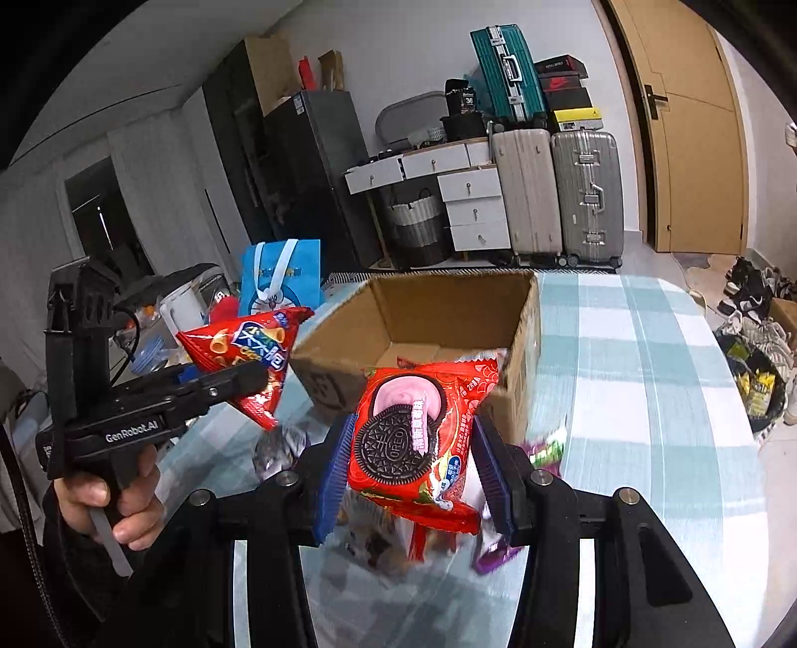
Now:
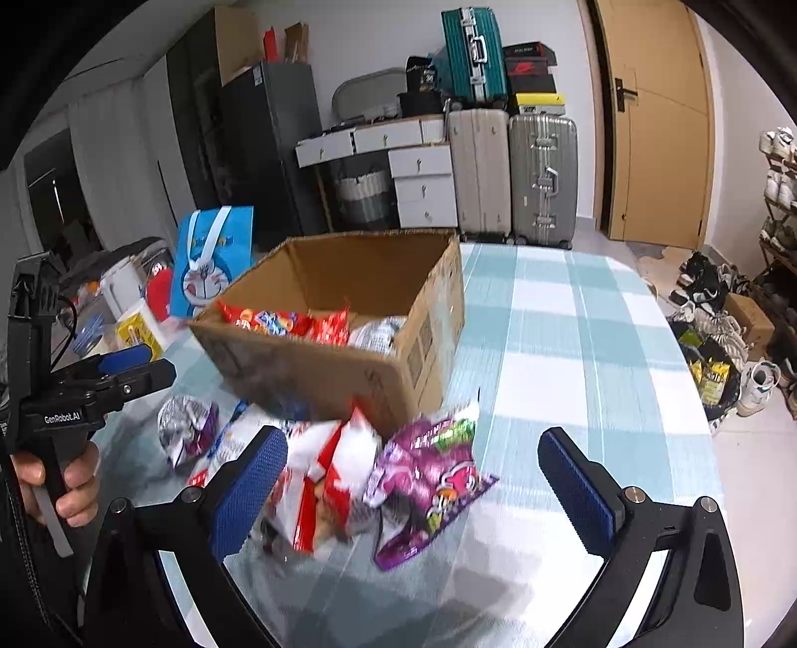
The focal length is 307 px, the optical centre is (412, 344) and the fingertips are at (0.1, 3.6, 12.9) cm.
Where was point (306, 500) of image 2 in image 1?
[419, 516]
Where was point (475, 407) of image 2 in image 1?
[563, 431]
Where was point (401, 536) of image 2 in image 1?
[499, 544]
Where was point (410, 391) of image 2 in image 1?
[515, 419]
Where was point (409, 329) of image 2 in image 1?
[514, 365]
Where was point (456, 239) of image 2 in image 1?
[534, 278]
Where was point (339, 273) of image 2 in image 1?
[426, 309]
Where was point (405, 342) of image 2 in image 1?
[512, 377]
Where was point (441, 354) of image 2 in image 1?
[528, 383]
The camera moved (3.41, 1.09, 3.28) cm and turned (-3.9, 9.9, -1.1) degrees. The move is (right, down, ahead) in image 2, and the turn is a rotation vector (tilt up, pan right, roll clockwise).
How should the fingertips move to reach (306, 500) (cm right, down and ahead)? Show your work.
Match in image 1: (419, 516)
Lens distortion: too large to triangulate
Estimated depth ~ 16.7 cm
Right of the camera ~ -6.7 cm
Down from the camera ~ 9.8 cm
From the fingertips = (right, down, depth) - fingertips = (-6.7, 9.8, 16.7) - (0.1, 3.6, 12.9) = (-6.8, 6.2, 3.8) cm
Between the fingers? no
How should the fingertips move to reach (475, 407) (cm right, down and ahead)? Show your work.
Match in image 1: (563, 431)
Lens distortion: too large to triangulate
Estimated depth ~ 18.4 cm
Right of the camera ~ 3.9 cm
Down from the camera ~ 3.9 cm
From the fingertips = (right, down, depth) - fingertips = (3.9, 3.9, 18.4) - (0.1, 3.6, 12.9) = (3.8, 0.3, 5.5) cm
Between the fingers? no
